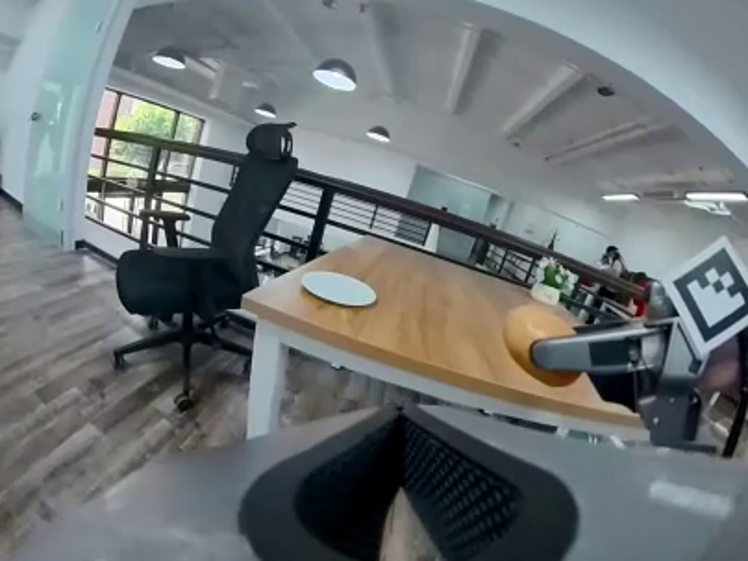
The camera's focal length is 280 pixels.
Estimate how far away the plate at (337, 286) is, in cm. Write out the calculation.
Actual span ≈ 15.1 cm
Edge pixels: (303, 282), (376, 297)
Span in the image = √((376 − 303)² + (297 − 282)²) = 75 px
Distance = focal length × actual span / span in the image = 280 × 15.1 / 75 = 56.4 cm
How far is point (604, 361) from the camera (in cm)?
18.2
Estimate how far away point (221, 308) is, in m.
1.04
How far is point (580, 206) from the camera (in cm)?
584.2
